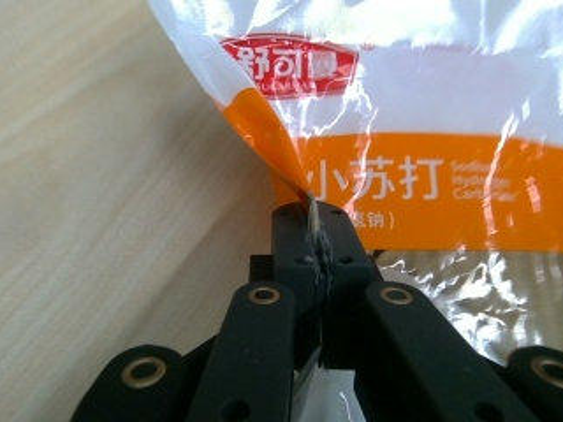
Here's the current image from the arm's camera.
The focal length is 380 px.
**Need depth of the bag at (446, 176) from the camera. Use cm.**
Approximately 15.8 centimeters.

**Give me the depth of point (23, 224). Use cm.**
Approximately 12.0 centimeters.

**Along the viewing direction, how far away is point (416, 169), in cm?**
Approximately 15.5 centimeters.

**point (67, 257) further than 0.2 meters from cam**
No.

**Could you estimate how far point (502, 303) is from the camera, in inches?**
Approximately 5.4 inches.

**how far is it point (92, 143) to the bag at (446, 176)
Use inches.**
Approximately 5.4 inches.

